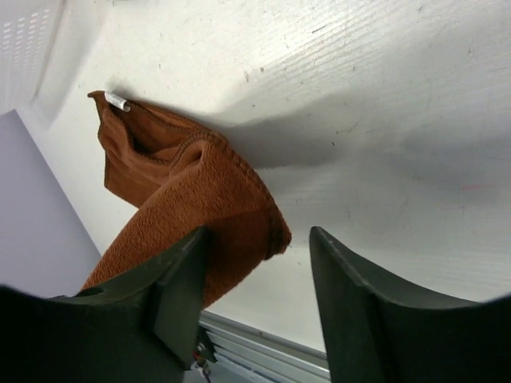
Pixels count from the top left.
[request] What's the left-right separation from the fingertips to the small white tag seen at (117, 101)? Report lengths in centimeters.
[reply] 14.3 centimeters left
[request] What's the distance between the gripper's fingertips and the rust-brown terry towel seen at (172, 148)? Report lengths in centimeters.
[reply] 17.0 centimeters
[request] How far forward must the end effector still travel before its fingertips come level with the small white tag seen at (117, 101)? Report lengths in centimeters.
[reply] 19.0 centimeters
